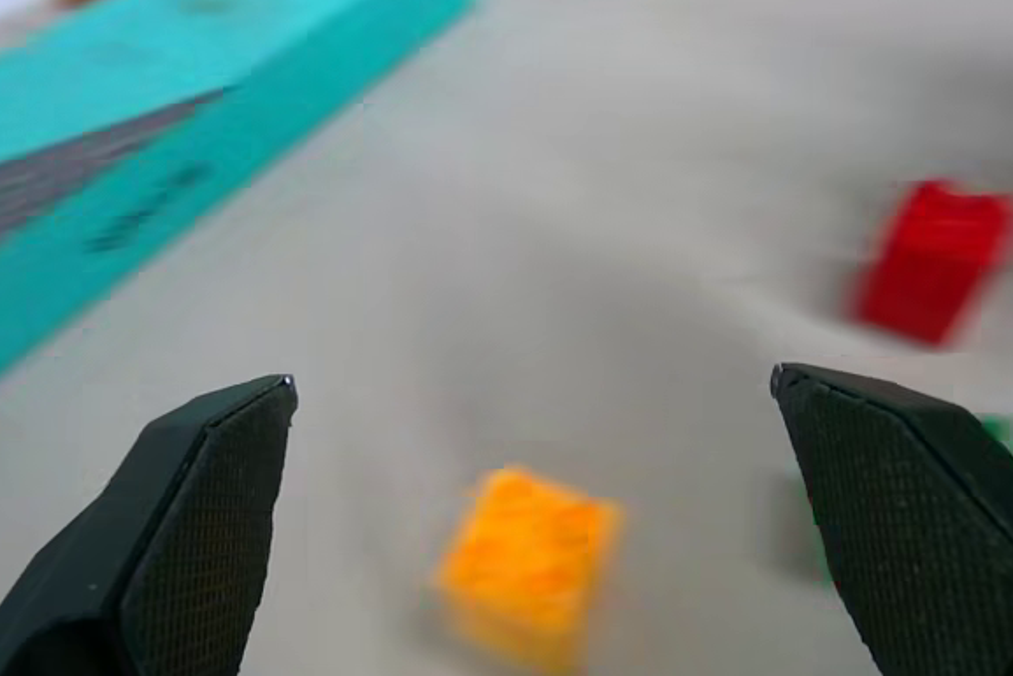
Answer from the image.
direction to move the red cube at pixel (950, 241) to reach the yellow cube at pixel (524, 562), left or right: left
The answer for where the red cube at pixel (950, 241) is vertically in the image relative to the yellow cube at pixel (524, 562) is up.
